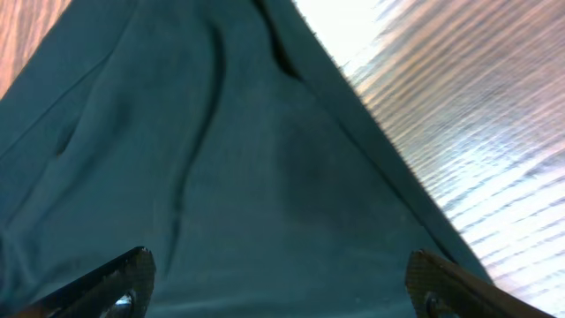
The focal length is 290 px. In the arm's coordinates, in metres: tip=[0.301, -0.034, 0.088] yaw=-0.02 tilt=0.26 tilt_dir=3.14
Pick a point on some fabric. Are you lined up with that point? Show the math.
Fabric: at (197, 148)
Going straight down, the gripper lands at: (320, 151)
Error right in the image ≈ -0.088 m
Error up in the image ≈ -0.009 m
Image right, in the arm's axes = (cos(yaw), sin(yaw)) = (cos(-0.02), sin(-0.02)) = (1.000, -0.020)
Image up, in the arm's axes = (-sin(yaw), cos(yaw)) = (0.020, 1.000)
Move = error right × image right + error up × image up = -0.088 × (1.000, -0.020) + (-0.009) × (0.020, 1.000) = (-0.088, -0.007) m
Goal = tip + move = (0.301, -0.034) + (-0.088, -0.007) = (0.213, -0.041) m
Length of the move = √((-0.088)² + (-0.007)²) = 0.088 m
Lined up (within 0.02 m)? 0.088 ≥ 0.02, so no
